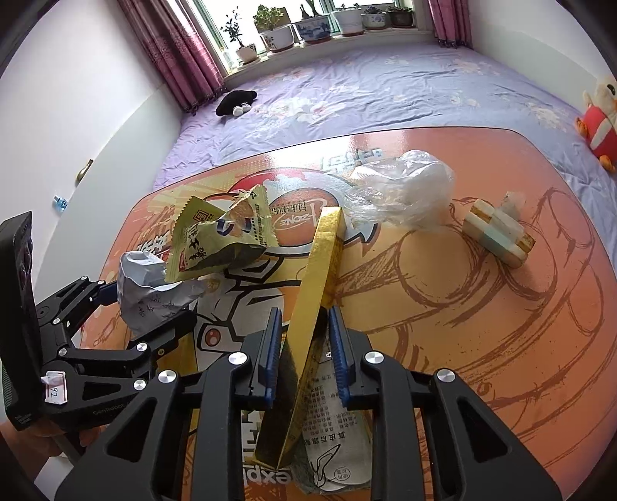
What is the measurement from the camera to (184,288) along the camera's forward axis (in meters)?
0.143

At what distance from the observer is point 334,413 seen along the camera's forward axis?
0.095 metres

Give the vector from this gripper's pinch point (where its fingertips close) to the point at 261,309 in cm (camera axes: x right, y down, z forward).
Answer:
(-3.1, -0.1, 1.7)

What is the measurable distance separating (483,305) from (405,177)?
87mm

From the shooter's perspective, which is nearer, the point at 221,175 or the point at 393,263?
the point at 393,263

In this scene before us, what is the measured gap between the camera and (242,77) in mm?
1211

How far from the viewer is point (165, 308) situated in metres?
0.133

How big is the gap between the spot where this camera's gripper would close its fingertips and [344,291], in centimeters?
2.7

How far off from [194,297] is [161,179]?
0.958m

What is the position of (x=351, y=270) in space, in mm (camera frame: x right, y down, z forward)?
(27, 11, 146)

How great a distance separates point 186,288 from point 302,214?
102 millimetres

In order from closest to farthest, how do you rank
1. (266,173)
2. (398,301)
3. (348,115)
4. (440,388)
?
(440,388), (398,301), (266,173), (348,115)

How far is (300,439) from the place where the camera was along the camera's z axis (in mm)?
90

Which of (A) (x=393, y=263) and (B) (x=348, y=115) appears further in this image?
(B) (x=348, y=115)

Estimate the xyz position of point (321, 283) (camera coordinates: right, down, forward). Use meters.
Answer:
(0.007, 0.016, 0.122)

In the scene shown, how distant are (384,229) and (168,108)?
147.8 cm

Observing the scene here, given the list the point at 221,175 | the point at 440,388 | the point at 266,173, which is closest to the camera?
the point at 440,388

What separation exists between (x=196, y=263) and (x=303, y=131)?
0.754m

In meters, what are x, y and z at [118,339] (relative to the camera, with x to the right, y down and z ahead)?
(-0.182, 0.083, 0.162)

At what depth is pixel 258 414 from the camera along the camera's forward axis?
10.9 centimetres

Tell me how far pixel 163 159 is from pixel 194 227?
112.0 cm

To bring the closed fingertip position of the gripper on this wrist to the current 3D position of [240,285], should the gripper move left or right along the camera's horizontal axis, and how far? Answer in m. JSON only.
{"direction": "left", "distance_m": 0.048}

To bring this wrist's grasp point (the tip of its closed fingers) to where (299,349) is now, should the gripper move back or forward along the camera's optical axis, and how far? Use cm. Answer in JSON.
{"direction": "back", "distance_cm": 2.6}

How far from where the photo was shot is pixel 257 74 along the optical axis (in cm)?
120.8

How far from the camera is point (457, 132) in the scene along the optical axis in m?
0.201

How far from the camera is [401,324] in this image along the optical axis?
11.9cm

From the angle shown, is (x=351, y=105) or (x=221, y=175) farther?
(x=351, y=105)
